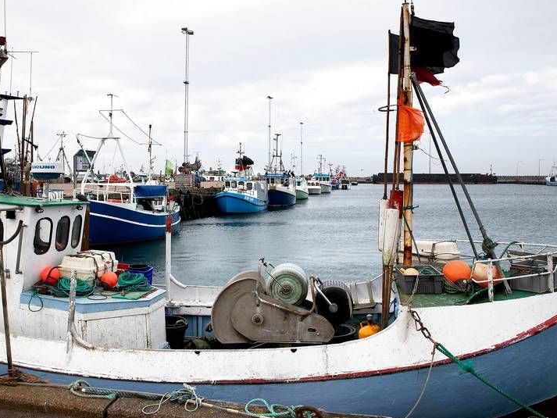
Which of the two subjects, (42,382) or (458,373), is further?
(458,373)

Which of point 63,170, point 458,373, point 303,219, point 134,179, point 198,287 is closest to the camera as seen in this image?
point 458,373

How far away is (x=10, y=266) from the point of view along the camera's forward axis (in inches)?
253

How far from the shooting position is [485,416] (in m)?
6.02

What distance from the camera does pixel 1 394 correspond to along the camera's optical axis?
4316mm

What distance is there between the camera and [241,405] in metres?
4.48

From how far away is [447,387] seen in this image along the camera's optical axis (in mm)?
5665

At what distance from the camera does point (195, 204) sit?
47864 millimetres

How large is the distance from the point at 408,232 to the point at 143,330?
12.4 ft

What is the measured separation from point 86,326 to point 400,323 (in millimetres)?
3611

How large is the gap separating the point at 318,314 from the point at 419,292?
1225mm

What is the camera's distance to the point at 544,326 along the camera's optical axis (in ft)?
18.7

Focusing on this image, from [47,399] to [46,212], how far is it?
3.08m

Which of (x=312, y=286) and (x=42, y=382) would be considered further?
(x=312, y=286)

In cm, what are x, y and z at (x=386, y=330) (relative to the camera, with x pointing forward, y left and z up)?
(569, -114, -130)

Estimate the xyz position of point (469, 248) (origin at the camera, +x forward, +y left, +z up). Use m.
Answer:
(27.24, -9.58, -1.97)

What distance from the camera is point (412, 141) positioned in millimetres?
7021

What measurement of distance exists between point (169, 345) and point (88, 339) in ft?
3.76

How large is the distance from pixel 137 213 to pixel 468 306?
74.7 ft

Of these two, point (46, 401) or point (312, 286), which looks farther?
point (312, 286)

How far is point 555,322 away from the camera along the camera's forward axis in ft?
18.8

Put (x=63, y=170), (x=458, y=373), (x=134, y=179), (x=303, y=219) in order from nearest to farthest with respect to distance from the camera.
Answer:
(x=458, y=373) → (x=63, y=170) → (x=303, y=219) → (x=134, y=179)

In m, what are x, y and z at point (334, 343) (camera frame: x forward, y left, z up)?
(6.35, -0.67, -1.61)
